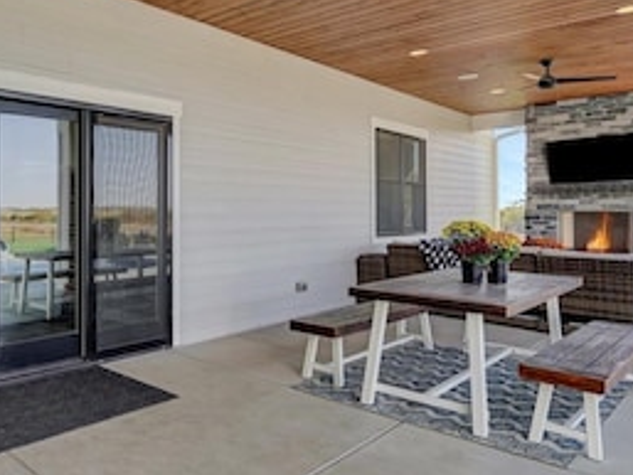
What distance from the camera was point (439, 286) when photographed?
4534 millimetres

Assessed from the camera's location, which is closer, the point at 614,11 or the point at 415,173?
the point at 614,11

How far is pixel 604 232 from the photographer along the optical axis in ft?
36.5

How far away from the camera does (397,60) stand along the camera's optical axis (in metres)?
7.40

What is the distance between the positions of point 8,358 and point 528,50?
6.56 m

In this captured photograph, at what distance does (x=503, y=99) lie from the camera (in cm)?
1044

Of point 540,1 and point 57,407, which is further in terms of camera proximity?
point 540,1

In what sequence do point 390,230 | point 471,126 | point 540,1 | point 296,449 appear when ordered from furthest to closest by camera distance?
1. point 471,126
2. point 390,230
3. point 540,1
4. point 296,449

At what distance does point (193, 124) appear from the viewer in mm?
5239

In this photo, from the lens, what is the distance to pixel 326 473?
2.91 m

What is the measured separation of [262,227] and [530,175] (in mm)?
6456

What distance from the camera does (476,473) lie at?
10.3ft

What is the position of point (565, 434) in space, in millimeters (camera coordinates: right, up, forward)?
(1200, -1045, 3611)

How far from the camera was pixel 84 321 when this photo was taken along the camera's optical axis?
4.26 m

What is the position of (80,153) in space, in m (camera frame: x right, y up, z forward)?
(-1.92, 0.68, 4.15)

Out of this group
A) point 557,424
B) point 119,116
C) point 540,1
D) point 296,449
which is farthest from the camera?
point 540,1

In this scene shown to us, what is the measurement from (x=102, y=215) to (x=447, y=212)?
7501mm

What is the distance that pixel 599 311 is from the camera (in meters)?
6.46

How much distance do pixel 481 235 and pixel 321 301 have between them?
2.98 meters

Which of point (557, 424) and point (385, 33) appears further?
point (385, 33)

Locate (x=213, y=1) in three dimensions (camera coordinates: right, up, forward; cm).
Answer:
(-97, 211, 486)

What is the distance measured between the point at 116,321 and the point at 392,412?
225cm

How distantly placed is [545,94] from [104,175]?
815 centimetres
